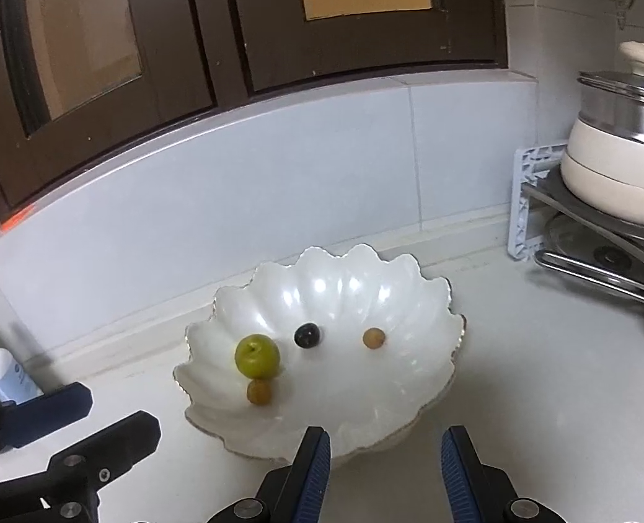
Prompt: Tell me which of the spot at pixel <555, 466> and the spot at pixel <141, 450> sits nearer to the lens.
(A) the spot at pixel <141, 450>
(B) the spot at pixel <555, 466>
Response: A

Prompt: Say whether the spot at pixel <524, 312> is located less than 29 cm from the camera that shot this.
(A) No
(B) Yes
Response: A

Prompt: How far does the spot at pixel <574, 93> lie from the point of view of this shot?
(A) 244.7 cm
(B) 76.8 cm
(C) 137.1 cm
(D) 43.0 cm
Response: D

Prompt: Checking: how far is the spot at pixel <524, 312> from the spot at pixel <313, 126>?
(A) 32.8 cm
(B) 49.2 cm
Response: A

